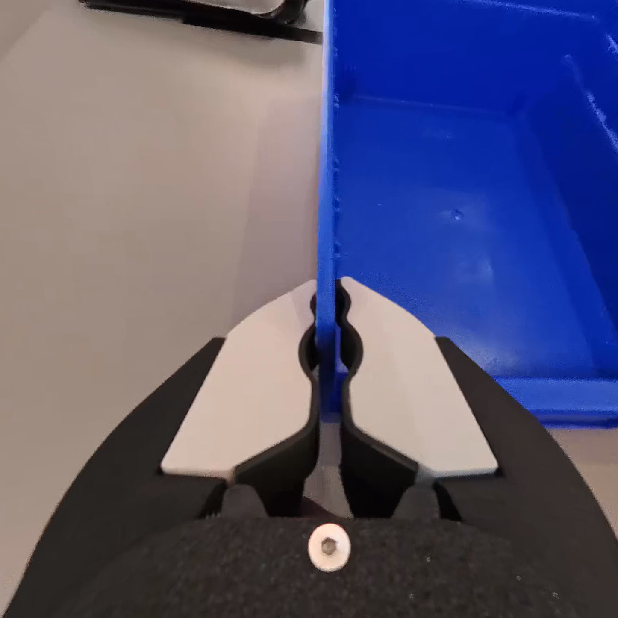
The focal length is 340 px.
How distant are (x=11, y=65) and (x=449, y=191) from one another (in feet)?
1.189

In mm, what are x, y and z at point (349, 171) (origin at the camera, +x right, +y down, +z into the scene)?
(33, -105, 260)

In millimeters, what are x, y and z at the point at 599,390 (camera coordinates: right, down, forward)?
(124, 34, 136)

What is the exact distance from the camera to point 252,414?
0.075 m

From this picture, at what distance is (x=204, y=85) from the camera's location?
0.981ft

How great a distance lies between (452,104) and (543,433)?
1.072 ft

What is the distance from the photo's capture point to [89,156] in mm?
254

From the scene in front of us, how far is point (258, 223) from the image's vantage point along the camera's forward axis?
23.4cm

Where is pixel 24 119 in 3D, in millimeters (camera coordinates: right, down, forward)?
(-204, -138, 267)

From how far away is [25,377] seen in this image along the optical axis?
0.183 metres

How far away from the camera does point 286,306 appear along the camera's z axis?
0.358ft

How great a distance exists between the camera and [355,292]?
0.113m

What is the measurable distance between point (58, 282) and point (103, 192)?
7.0 cm

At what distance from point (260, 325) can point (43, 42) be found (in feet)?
1.242

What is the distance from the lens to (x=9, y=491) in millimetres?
161

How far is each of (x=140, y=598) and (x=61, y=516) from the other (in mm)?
23

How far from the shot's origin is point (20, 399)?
0.584 feet

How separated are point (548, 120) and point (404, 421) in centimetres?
32.4
